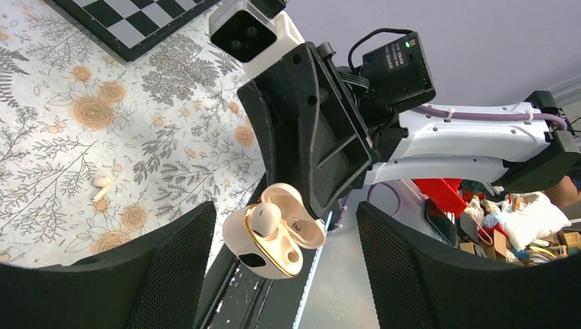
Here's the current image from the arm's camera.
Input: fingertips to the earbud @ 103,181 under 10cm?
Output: No.
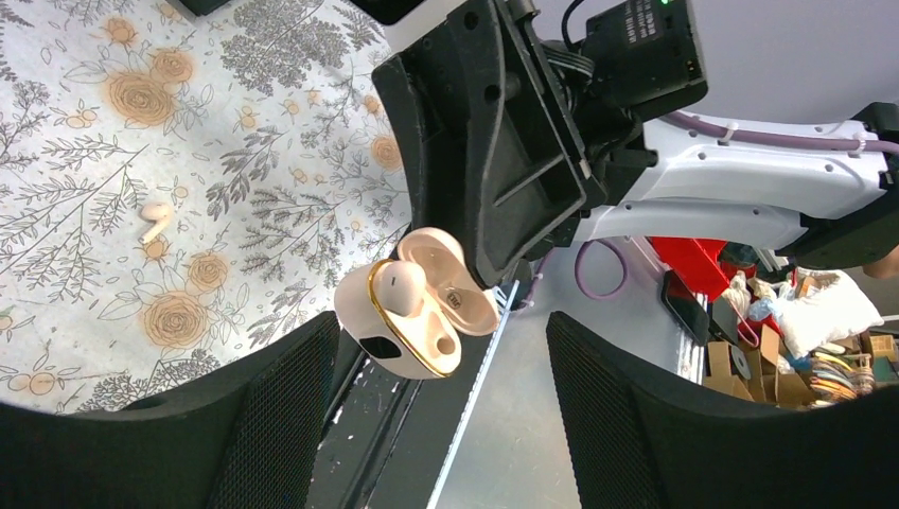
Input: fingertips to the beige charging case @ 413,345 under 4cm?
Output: Yes.
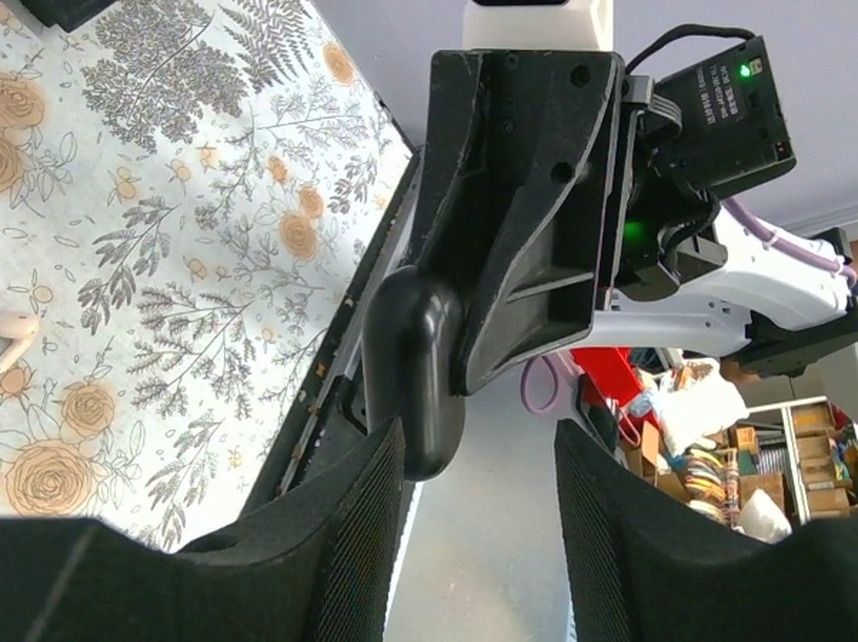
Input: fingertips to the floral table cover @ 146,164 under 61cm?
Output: Yes.
